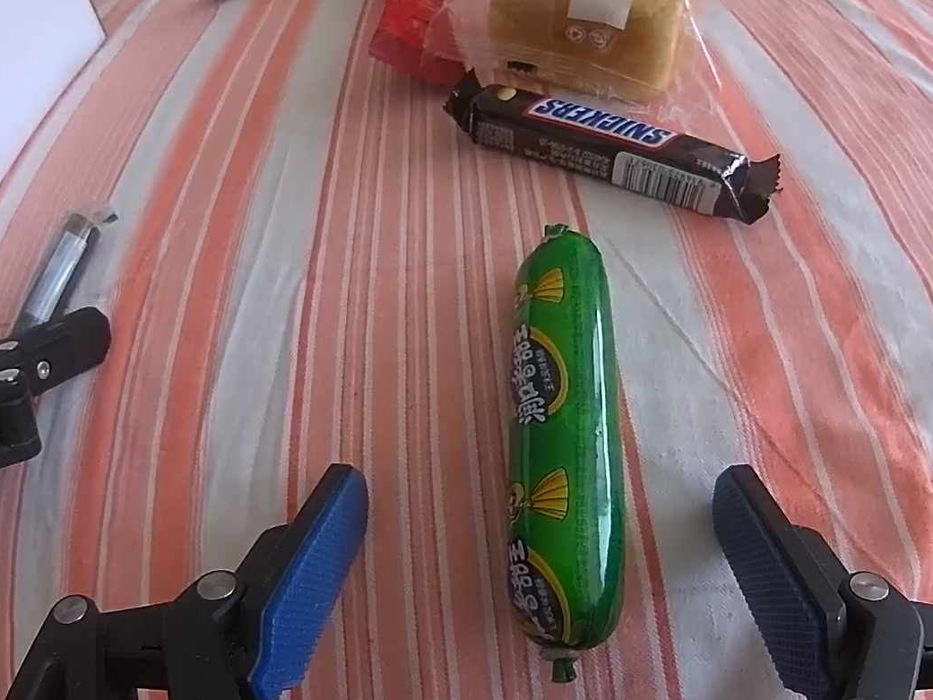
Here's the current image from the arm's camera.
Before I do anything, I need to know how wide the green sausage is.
0.9 inches
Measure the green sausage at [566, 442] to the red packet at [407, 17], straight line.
6.9 inches
